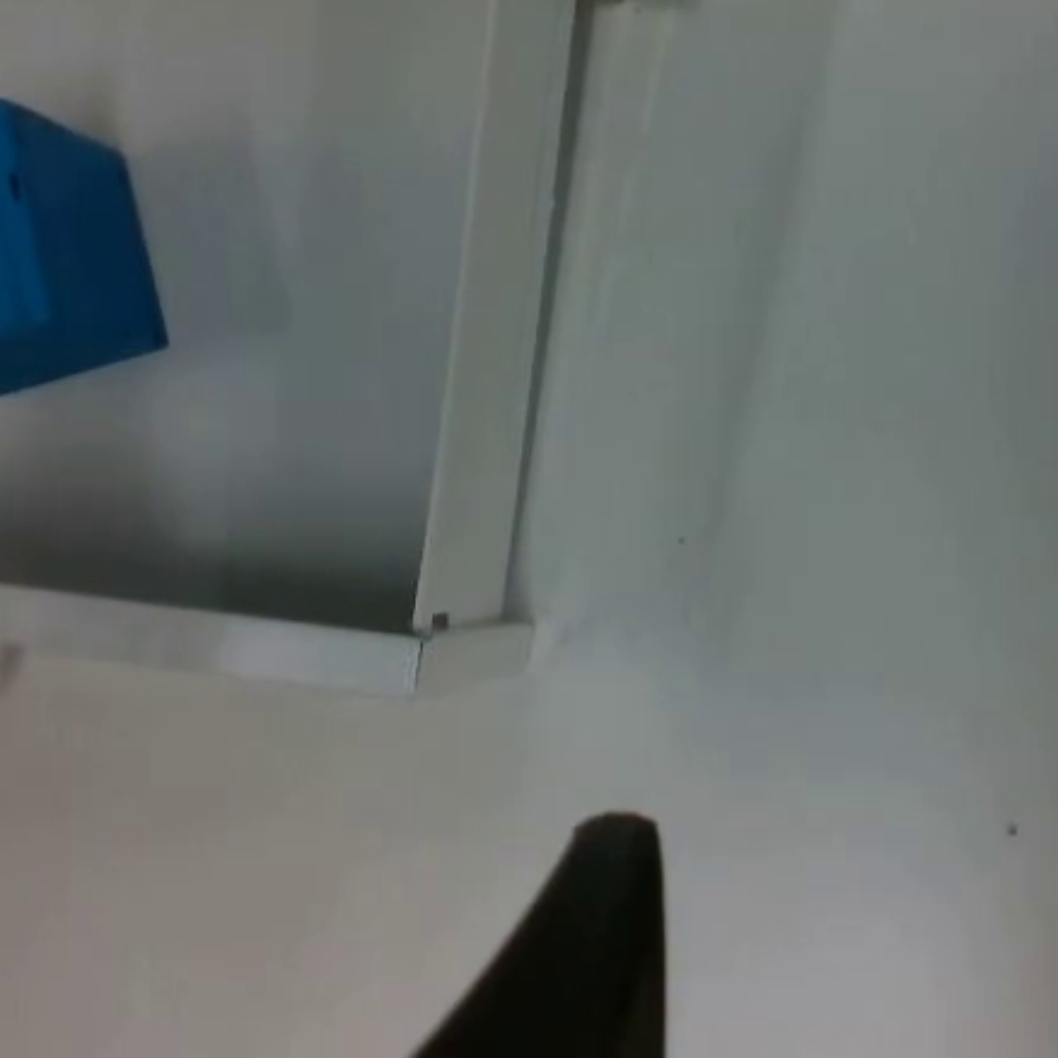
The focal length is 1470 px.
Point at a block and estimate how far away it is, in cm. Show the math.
Position in the image: (42, 250)
Opposite edges: (61, 126), (61, 378)
Size in the image = 378 - 126 = 252 px
Real size ~ 5.9 cm
Depth = focal length * real size / size in the image = 1470 * 5.9 / 252 = 34.4 cm
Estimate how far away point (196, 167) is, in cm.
37.9
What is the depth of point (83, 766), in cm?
35.9
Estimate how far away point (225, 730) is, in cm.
35.6
